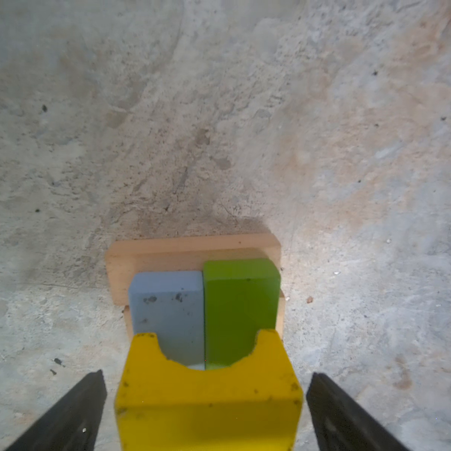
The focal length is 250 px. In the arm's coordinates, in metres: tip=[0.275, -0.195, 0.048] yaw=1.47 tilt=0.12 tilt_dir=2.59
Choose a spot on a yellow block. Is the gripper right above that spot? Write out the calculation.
Yellow block: at (209, 406)
Where the gripper would land: (204, 386)
Offset right in the image ≈ 0.000 m
Offset up in the image ≈ 0.011 m (measured in the arm's xy plane; from this camera angle, the point appears below the landing spot)
Image right, in the arm's axes = (cos(yaw), sin(yaw)) = (cos(1.47), sin(1.47)) = (0.101, 0.995)
Image up, in the arm's axes = (-sin(yaw), cos(yaw)) = (-0.995, 0.101)
Move = offset right × image right + offset up × image up = 0.000 × (0.101, 0.995) + 0.011 × (-0.995, 0.101) = (-0.011, 0.001) m
Goal = tip + move = (0.275, -0.195) + (-0.011, 0.001) = (0.264, -0.194) m
Length of the move = √((-0.011)² + 0.001²) = 0.011 m
Lined up (within 0.02 m)? 0.011 < 0.02, so yes
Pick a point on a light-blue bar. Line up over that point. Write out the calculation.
Light-blue bar: at (167, 312)
Where the gripper would land: (204, 386)
Offset right in the image ≈ -0.014 m
Offset up in the image ≈ 0.022 m
Image right, in the arm's axes = (cos(yaw), sin(yaw)) = (cos(1.47), sin(1.47)) = (0.101, 0.995)
Image up, in the arm's axes = (-sin(yaw), cos(yaw)) = (-0.995, 0.101)
Move = offset right × image right + offset up × image up = -0.014 × (0.101, 0.995) + 0.022 × (-0.995, 0.101) = (-0.023, -0.012) m
Goal = tip + move = (0.275, -0.195) + (-0.023, -0.012) = (0.252, -0.207) m
Length of the move = √((-0.023)² + (-0.012)²) = 0.026 m
Lined up before the move (within 0.02 m)? 0.026 ≥ 0.02, so no
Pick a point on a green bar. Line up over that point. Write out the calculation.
Green bar: at (239, 308)
Where the gripper would land: (204, 386)
Offset right in the image ≈ 0.014 m
Offset up in the image ≈ 0.023 m
Image right, in the arm's axes = (cos(yaw), sin(yaw)) = (cos(1.47), sin(1.47)) = (0.101, 0.995)
Image up, in the arm's axes = (-sin(yaw), cos(yaw)) = (-0.995, 0.101)
Move = offset right × image right + offset up × image up = 0.014 × (0.101, 0.995) + 0.023 × (-0.995, 0.101) = (-0.021, 0.016) m
Goal = tip + move = (0.275, -0.195) + (-0.021, 0.016) = (0.254, -0.179) m
Length of the move = √((-0.021)² + 0.016²) = 0.026 m
Lined up before the move (within 0.02 m)? 0.026 ≥ 0.02, so no
